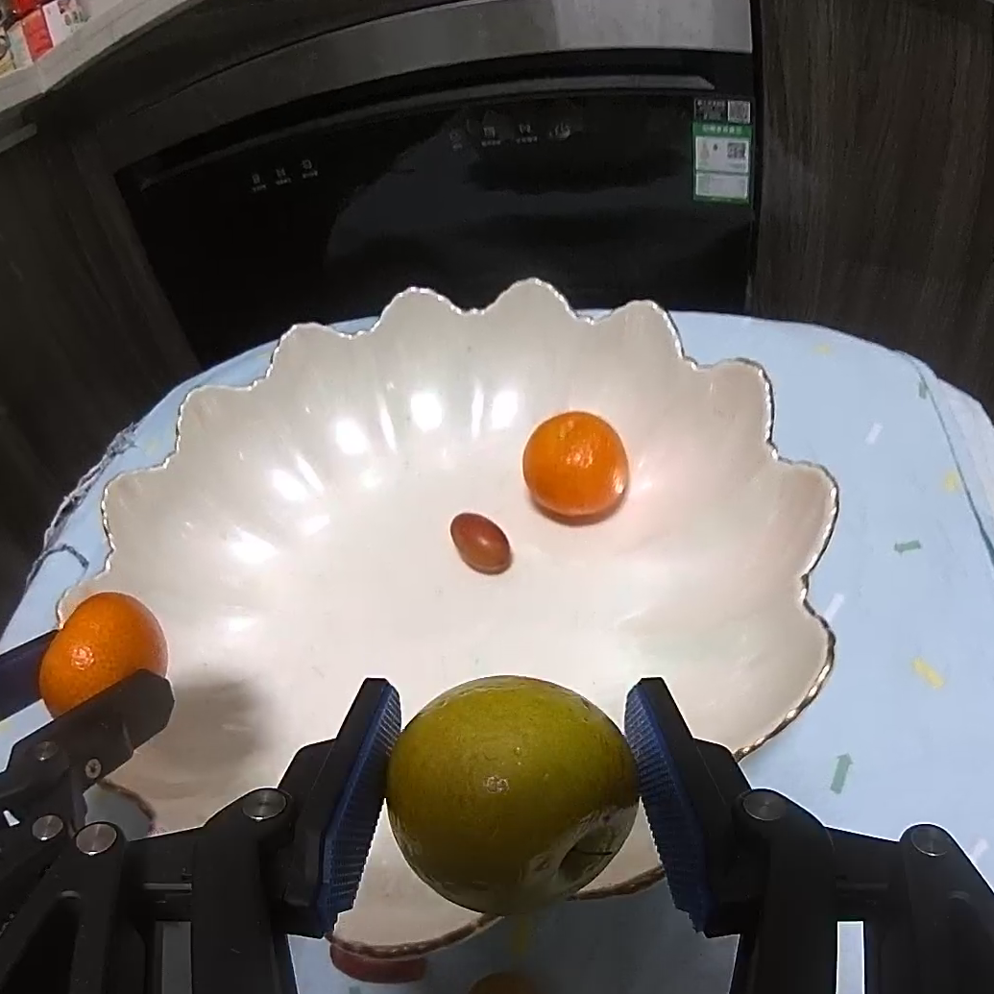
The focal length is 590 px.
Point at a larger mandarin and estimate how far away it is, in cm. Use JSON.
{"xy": [103, 646], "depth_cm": 13.3}
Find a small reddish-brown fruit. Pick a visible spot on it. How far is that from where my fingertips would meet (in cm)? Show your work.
Where the fingertips would meet: pixel (517, 696), depth ~ 12.9 cm
Small reddish-brown fruit: pixel (479, 543), depth ~ 23.6 cm
Ahead = object depth - fingertip depth = 23.6 - 12.9 = 10.7 cm
Right of the fingertips ~ -1.4 cm
Down from the fingertips ~ -3.3 cm
Distance = sqrt(ahead**2 + right**2 + down**2) = sqrt(10.7**2 + (-1.4)**2 + (-3.3)**2) = 11.3 cm
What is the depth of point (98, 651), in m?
0.132
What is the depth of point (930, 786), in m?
0.154
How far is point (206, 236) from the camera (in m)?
0.470
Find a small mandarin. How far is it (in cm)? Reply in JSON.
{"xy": [575, 467], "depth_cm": 23.2}
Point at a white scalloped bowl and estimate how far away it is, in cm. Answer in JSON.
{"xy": [310, 563], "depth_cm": 25.9}
